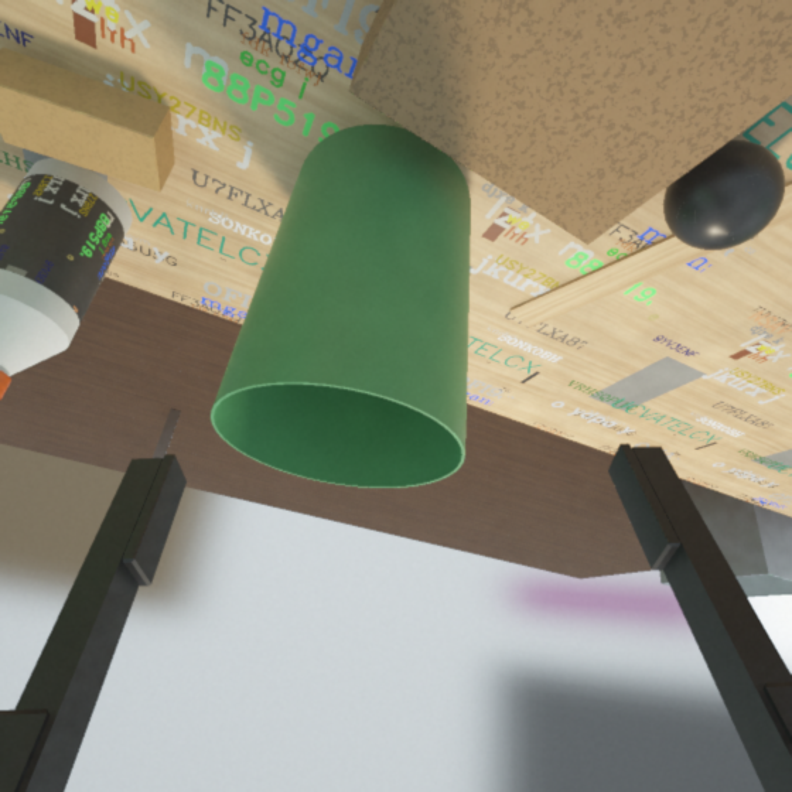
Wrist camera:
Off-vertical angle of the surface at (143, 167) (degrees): 90
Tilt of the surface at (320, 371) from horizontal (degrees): 89
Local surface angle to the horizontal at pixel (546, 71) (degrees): 0
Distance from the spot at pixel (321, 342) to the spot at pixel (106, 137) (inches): 7.3
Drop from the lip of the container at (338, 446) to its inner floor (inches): 6.5
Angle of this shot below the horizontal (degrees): 28
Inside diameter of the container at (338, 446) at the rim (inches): 4.7
